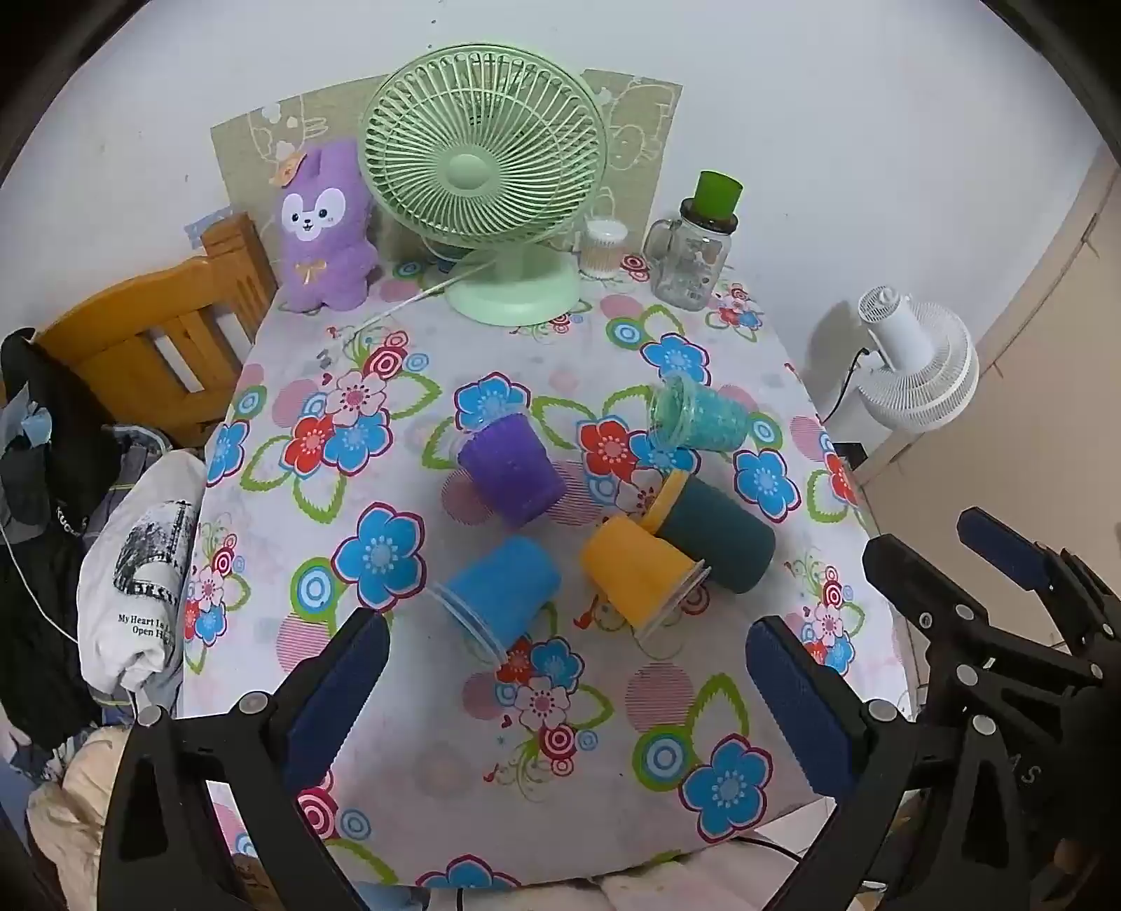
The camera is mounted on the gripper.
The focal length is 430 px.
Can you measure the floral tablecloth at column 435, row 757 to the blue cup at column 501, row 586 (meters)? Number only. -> 0.150
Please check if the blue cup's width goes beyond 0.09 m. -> No.
